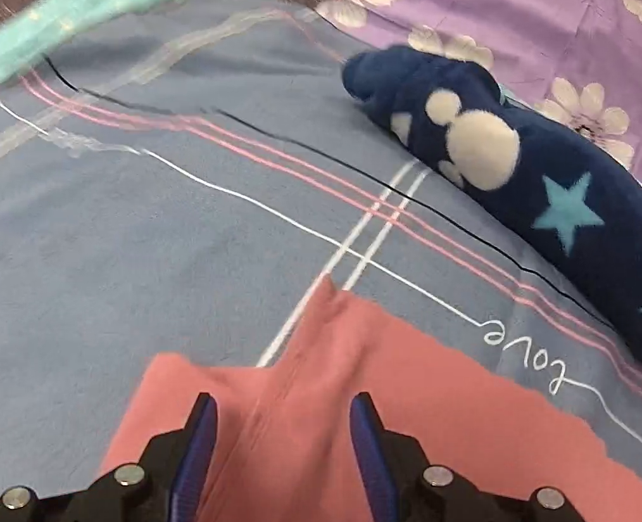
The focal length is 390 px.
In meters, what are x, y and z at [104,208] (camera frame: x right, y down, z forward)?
(-0.124, -0.034, 0.201)

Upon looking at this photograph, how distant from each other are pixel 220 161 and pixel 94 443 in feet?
0.61

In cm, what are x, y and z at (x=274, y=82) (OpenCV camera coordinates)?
(-4.3, -18.1, 36.3)

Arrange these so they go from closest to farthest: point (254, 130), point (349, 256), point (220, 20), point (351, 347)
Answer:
point (351, 347), point (349, 256), point (254, 130), point (220, 20)

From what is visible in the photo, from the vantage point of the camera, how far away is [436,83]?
0.29 m

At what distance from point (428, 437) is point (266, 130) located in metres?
0.23

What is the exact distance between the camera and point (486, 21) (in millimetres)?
663

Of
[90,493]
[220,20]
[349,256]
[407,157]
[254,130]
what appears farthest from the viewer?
[220,20]

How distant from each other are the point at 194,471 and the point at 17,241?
0.19 m

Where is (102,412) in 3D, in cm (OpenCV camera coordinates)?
(-8.7, 5.9, 13.0)

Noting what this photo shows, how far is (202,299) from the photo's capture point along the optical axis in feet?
0.57

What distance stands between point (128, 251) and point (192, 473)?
13.7 cm

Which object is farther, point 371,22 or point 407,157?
point 371,22

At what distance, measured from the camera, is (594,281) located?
23.2 centimetres

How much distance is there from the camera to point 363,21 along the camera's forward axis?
0.70m

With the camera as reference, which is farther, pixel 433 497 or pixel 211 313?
pixel 211 313

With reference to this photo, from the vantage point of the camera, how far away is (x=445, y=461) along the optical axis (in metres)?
0.14

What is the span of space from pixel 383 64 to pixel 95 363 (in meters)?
0.32

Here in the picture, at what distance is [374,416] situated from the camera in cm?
10.6

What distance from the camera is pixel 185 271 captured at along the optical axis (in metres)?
0.18

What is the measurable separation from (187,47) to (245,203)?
0.954 ft

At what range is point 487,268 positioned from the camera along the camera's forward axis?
0.779 ft
